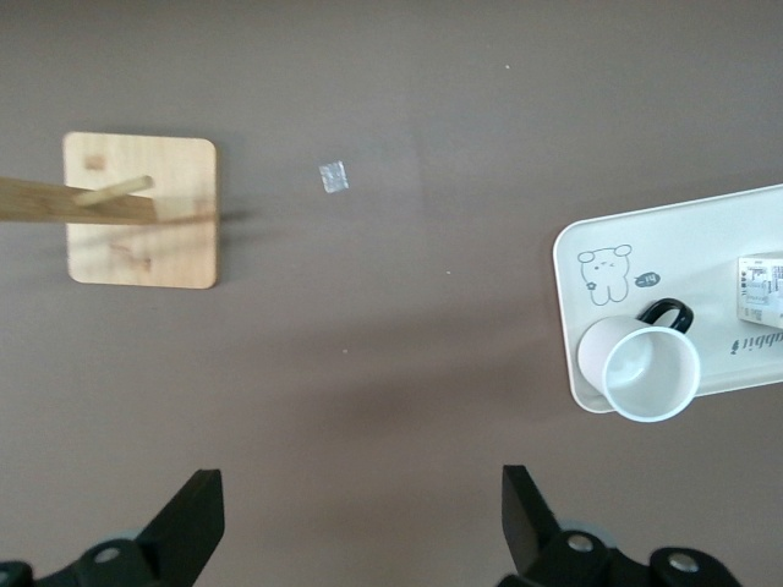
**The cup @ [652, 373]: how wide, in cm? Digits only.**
10.5

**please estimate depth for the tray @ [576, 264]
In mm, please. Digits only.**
524

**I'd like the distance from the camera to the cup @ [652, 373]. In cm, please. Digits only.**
53.6

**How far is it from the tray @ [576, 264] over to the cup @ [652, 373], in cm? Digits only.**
15.4

